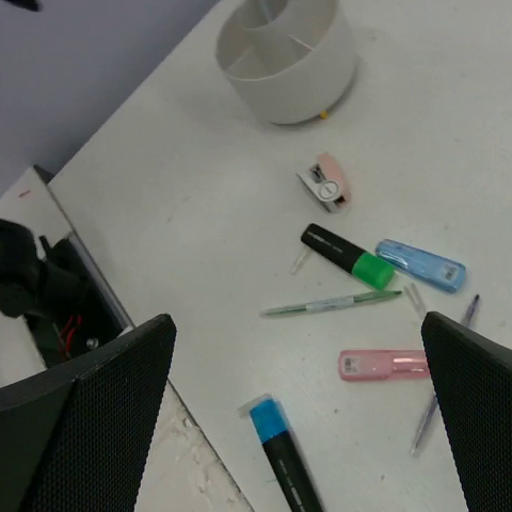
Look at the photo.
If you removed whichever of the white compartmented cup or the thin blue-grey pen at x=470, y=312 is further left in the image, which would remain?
The thin blue-grey pen
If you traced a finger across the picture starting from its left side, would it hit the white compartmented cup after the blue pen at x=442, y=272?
No
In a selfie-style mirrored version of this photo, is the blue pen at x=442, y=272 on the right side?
No
